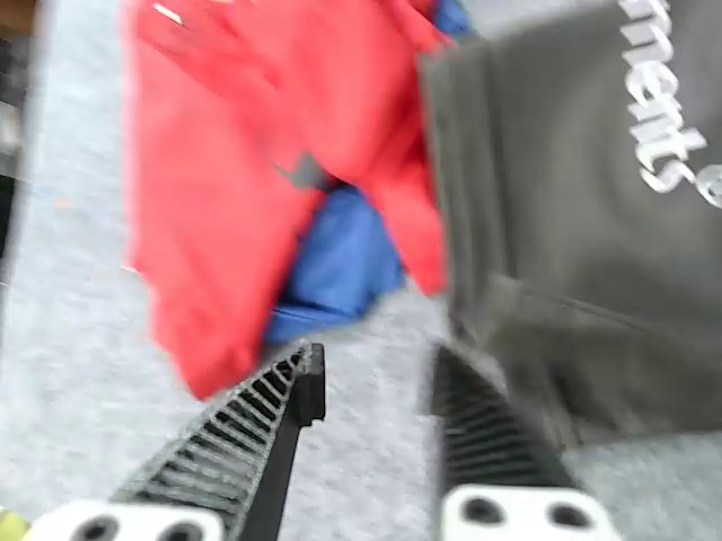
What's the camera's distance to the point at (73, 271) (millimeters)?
approximately 366 mm

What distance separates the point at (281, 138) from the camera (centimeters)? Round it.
approximately 24 cm

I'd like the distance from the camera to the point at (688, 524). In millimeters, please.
approximately 162 mm

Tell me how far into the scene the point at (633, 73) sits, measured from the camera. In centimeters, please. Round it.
approximately 19 cm

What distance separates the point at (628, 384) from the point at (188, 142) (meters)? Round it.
approximately 0.23 m

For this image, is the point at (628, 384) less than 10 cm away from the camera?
no

